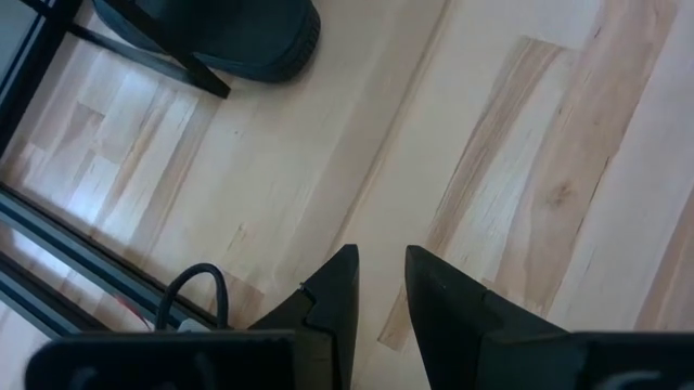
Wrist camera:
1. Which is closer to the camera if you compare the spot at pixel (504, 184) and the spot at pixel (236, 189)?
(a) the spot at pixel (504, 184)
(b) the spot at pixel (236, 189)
a
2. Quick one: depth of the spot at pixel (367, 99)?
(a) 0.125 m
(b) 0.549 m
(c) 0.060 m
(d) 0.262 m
d
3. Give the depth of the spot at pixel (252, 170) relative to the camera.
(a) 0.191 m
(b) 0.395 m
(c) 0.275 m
c
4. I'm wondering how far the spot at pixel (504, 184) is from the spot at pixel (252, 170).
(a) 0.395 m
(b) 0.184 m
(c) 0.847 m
b
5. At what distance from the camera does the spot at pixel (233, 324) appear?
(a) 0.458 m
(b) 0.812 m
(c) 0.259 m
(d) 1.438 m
c
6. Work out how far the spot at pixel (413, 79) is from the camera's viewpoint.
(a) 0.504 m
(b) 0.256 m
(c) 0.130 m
b
